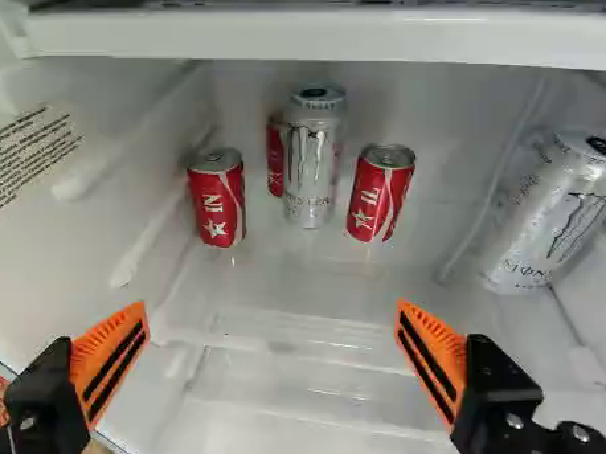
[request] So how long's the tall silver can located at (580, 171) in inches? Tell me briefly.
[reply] Physically, the tall silver can located at (580, 171) is about 6.0 inches in length.
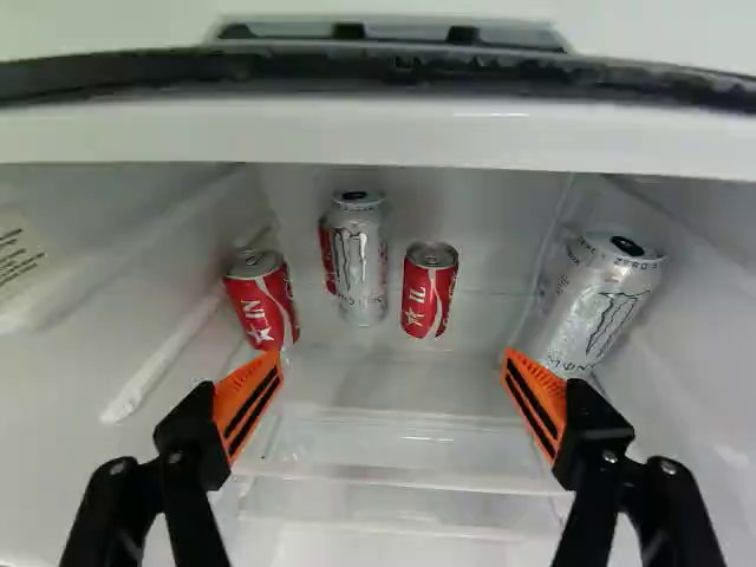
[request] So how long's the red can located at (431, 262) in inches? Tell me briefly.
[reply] Physically, the red can located at (431, 262) is about 4.1 inches in length.
